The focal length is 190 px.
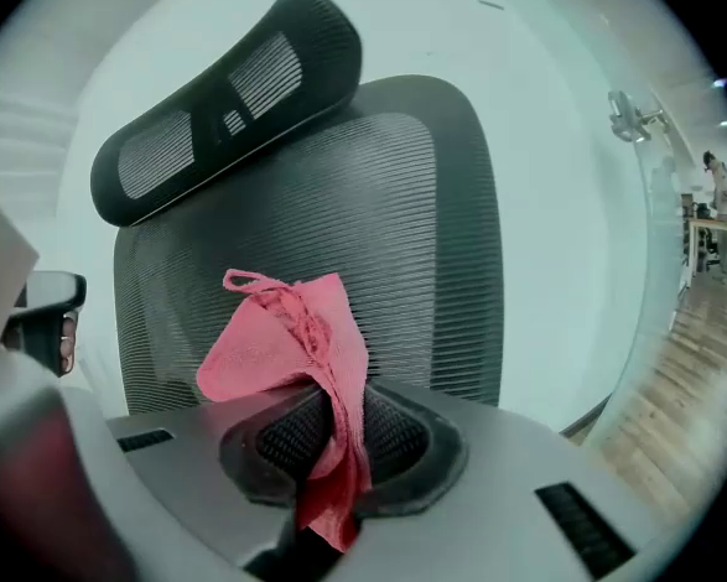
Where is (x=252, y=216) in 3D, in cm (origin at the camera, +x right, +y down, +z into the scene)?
(-10.3, -7.0, 15.0)

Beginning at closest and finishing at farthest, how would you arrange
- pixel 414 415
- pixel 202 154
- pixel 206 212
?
pixel 414 415 → pixel 202 154 → pixel 206 212

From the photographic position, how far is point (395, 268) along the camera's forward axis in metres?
0.143

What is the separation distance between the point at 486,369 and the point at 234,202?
0.874 feet

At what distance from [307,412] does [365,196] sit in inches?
6.12

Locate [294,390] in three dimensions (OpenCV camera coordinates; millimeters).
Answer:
(-32, 48, 80)

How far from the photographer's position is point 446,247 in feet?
0.437

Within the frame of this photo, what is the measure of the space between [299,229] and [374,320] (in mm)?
99

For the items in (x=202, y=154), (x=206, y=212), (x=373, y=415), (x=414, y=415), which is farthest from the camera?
(x=206, y=212)

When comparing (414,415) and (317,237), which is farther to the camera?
(317,237)

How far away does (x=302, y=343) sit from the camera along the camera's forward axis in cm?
9.8

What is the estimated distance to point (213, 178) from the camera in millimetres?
144

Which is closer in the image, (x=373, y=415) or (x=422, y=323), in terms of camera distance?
(x=373, y=415)

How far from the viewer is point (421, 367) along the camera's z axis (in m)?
0.133

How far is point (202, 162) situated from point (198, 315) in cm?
15.7

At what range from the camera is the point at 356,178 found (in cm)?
14.4

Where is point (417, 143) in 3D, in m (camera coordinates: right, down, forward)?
(0.049, -0.128, 0.135)

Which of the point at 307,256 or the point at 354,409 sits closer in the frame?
the point at 354,409

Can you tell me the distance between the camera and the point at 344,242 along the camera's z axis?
0.148 m

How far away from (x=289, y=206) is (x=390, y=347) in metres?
0.146

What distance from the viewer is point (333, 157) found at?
0.142m

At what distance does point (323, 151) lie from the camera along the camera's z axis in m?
0.141

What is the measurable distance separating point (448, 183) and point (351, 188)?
0.080m
